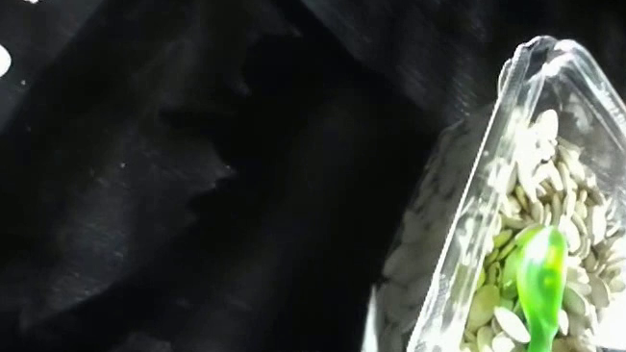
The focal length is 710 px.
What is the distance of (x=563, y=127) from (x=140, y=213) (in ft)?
0.603

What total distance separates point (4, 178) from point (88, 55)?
0.045 m

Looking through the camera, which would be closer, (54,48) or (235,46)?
(54,48)

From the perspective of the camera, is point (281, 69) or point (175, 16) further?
point (281, 69)

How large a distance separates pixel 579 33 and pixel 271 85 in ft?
0.783

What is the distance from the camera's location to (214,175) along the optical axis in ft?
0.808

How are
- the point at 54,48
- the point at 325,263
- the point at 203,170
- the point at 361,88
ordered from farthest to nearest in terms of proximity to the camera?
the point at 361,88
the point at 325,263
the point at 203,170
the point at 54,48

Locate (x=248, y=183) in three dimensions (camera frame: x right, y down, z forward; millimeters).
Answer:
(-22, 3, 254)

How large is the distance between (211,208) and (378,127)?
0.287ft

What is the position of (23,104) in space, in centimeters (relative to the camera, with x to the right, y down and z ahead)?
(-7.8, -1.9, 21.3)

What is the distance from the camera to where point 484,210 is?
25.7 cm

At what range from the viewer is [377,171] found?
0.964 ft

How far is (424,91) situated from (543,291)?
106 millimetres

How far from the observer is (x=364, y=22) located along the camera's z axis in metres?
0.304

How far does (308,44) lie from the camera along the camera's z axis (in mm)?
281

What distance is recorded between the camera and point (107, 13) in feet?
0.765

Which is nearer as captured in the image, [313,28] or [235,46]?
[235,46]

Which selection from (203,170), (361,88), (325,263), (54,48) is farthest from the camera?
(361,88)

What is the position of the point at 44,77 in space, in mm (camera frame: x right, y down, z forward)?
(-74, -27, 218)

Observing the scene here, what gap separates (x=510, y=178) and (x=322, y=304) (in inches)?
3.46

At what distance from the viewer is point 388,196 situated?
0.970ft

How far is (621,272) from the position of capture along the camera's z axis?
1.025 feet

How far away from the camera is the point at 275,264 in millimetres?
255
